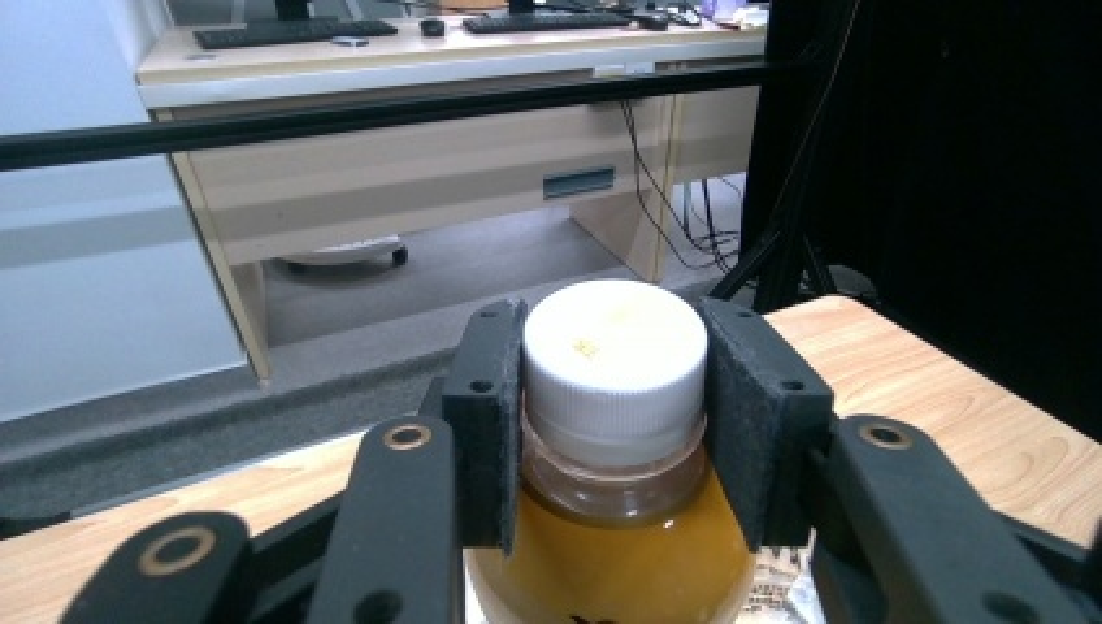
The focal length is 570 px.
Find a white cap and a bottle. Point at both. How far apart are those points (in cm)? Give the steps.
White cap: pixel (586, 373), depth ~ 8.0 cm
Bottle: pixel (630, 555), depth ~ 8.1 cm
Gap in the image plane ~ 2.7 cm
Depth gap = 8.1 - 8.0 = 0.1 cm
Straight-line distance = sqrt(gap in the image plane**2 + depth gap**2) = sqrt(2.7**2 + 0.1**2) = 2.7 cm
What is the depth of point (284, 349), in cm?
154.4
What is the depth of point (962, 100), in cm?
123.2
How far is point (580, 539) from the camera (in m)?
0.082
